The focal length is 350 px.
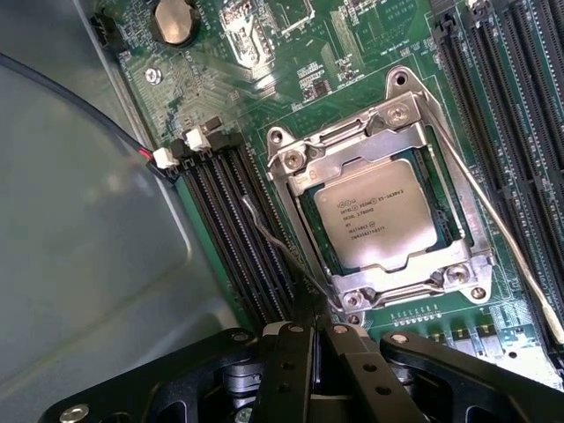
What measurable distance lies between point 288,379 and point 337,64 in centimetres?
12.0

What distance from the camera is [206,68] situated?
0.162 m

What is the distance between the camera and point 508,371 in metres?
0.085

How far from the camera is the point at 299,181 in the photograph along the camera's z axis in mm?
153

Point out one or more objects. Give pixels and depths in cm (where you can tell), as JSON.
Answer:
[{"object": "thin wire lever", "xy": [274, 239]}, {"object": "cpu", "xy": [379, 216], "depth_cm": 14.6}]

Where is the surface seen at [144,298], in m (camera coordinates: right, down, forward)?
(-0.059, 0.035, 0.148)

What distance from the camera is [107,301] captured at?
132 millimetres

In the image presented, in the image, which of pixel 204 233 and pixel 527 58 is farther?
pixel 204 233

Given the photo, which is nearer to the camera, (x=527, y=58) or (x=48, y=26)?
(x=527, y=58)

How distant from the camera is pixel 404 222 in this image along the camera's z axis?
0.470ft

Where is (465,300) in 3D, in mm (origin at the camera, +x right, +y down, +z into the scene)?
(81, 37, 151)

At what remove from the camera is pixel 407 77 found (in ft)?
0.446

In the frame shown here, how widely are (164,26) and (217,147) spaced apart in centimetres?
6.4

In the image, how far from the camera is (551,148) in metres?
0.124

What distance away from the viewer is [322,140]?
0.147 meters

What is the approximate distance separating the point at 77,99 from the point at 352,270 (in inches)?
5.57

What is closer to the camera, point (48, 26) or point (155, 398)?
point (155, 398)

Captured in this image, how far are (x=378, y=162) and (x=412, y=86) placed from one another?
3.2cm
